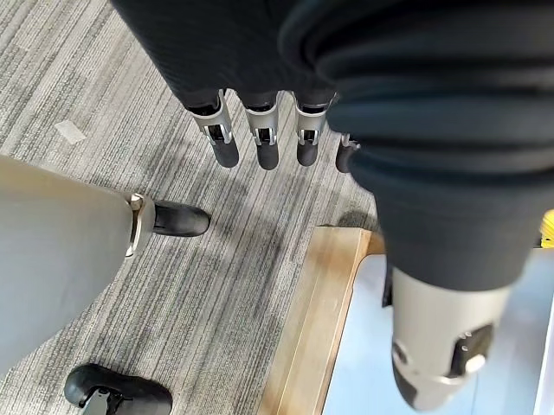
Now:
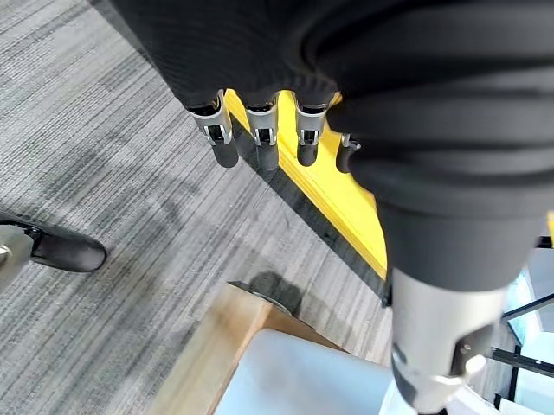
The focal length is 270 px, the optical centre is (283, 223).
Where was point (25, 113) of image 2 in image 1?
[109, 108]
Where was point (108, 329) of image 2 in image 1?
[229, 281]
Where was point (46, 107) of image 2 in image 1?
[123, 98]
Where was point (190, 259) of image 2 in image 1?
[278, 210]
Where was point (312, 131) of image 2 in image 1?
on the gripper
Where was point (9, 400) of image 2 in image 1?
[169, 349]
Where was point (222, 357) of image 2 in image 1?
[335, 287]
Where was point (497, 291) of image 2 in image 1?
on the gripper
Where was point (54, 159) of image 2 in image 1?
[145, 143]
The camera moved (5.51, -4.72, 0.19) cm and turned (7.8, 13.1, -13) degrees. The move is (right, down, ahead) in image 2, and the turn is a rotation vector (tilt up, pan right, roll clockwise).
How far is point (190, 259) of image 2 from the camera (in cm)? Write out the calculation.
Match in image 1: (278, 210)
Lens distortion: small
Corrected for the turn = (278, 210) rotated by (-7.8, -13.1, 13) degrees = (214, 239)
Disparity in x = 214 - 190 = 24 px
Pixels from centre = 214 - 283 = -69 px
Depth = (focal length * move right - pixels from centre * move ahead) / disparity = (270 * 5.51 - (-69) * 0.19) / 24 = (1487.7 - (-13.11)) / 24 = 1500.81 / 24 = 62.5 cm
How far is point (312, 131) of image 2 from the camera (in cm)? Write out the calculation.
Match in image 1: it moves with the camera, so can't triangulate
Estimated depth ≈ 16.2 cm
